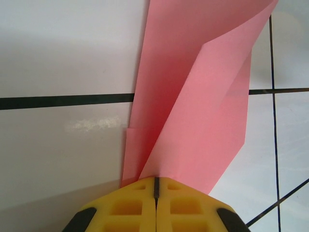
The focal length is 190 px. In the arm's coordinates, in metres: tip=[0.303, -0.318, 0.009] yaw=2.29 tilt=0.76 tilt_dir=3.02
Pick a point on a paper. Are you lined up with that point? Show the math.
Paper: pixel (193, 97)
Where the gripper would land if lowered straight down: (152, 184)
Gap right in the picture ≈ 0.018 m
Gap up in the picture ≈ 0.045 m
Picture right, in the arm's axes = (cos(yaw), sin(yaw)) = (cos(2.29), sin(2.29)) = (-0.659, 0.752)
Picture up, in the arm's axes = (-sin(yaw), cos(yaw)) = (-0.752, -0.659)
Move = gap right × picture right + gap up × picture up = 0.018 × (-0.659, 0.752) + 0.045 × (-0.752, -0.659) = (-0.046, -0.016) m
New position = tip + move = (0.303, -0.318) + (-0.046, -0.016) = (0.257, -0.334) m
Length of the move = √((-0.046)² + (-0.016)²) = 0.049 m
Lined up (within 0.02 m)? 0.049 ≥ 0.02, so no
